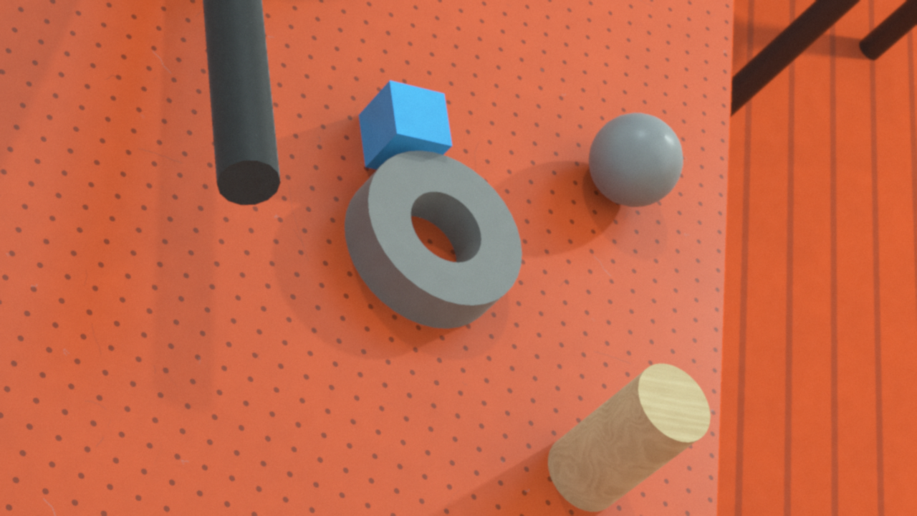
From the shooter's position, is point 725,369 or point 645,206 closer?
point 645,206

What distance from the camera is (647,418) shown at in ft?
2.785

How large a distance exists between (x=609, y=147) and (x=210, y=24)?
19.9 cm

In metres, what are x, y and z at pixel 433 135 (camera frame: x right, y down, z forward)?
(-0.010, -0.048, 0.917)

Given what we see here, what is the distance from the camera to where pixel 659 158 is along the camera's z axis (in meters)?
0.964

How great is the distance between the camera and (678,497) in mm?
924

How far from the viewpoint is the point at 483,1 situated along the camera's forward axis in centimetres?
101.3

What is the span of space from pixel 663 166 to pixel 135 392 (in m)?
0.265

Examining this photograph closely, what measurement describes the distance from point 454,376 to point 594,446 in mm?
62

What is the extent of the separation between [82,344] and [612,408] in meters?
0.199

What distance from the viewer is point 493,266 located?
2.976ft

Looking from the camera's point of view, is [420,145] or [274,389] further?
[420,145]

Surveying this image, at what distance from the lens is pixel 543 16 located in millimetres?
1029

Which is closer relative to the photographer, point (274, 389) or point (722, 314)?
point (274, 389)

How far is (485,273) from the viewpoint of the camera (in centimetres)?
90.3

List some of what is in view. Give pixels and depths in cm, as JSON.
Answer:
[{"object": "ball", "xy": [635, 160], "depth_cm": 96.2}]

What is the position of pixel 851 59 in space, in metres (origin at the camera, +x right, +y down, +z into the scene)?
(0.430, -0.217, 2.542)

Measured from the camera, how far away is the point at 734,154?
2353mm
